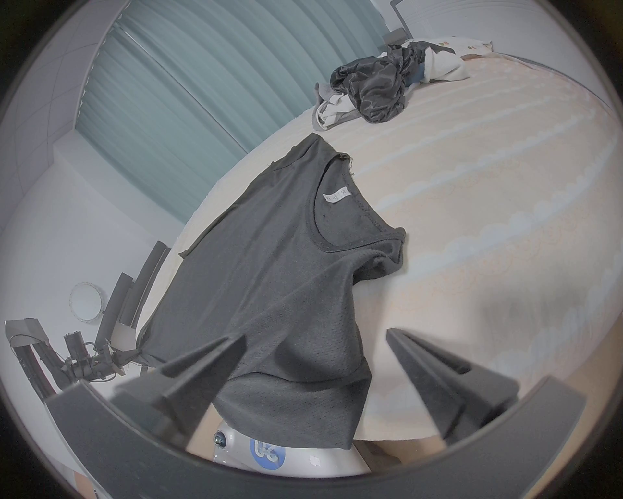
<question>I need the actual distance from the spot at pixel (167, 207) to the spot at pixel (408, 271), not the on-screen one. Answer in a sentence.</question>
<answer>It comes to 10 ft.</answer>
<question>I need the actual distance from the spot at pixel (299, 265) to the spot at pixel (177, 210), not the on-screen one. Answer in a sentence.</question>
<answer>It comes to 9 ft.</answer>
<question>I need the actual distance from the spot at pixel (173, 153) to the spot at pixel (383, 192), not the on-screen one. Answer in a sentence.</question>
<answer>It comes to 7 ft.</answer>
